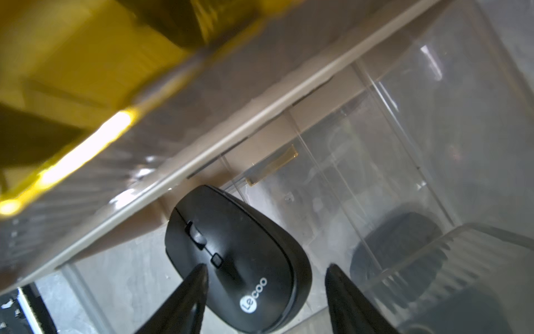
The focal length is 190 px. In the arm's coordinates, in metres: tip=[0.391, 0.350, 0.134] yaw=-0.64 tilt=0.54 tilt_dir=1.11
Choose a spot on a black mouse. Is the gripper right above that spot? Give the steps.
Black mouse: pixel (219, 233)
Going straight down, the gripper lands at: (268, 266)
Gap right in the image ≈ -0.030 m
Gap up in the image ≈ 0.014 m
Image right, in the arm's axes = (cos(yaw), sin(yaw)) = (cos(-0.64), sin(-0.64)) = (0.802, -0.597)
Image up, in the arm's axes = (-sin(yaw), cos(yaw)) = (0.597, 0.802)
Move = gap right × image right + gap up × image up = -0.030 × (0.802, -0.597) + 0.014 × (0.597, 0.802) = (-0.016, 0.029) m
Target = tip + move = (0.391, 0.350) + (-0.016, 0.029) = (0.375, 0.379) m
Length of the move = √((-0.016)² + 0.029²) = 0.033 m
Lined up (within 0.02 m)? 0.033 ≥ 0.02, so no
